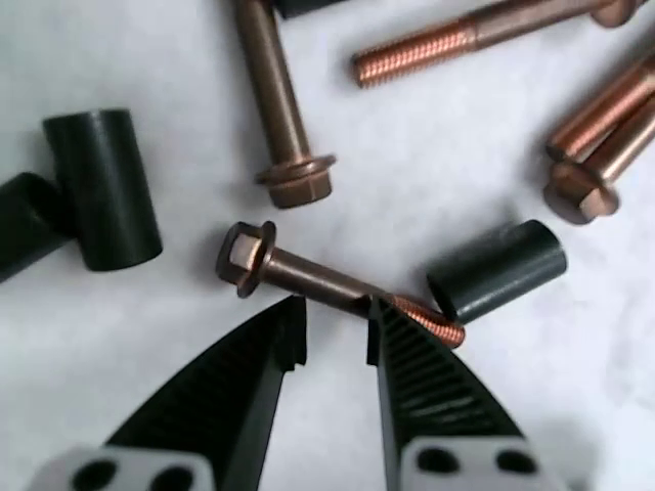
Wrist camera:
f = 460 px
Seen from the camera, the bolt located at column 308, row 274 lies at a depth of 0.121m.
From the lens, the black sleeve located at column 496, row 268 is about 0.123m away.
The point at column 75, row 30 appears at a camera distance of 0.105m.
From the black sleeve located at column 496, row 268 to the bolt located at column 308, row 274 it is 0.050m.
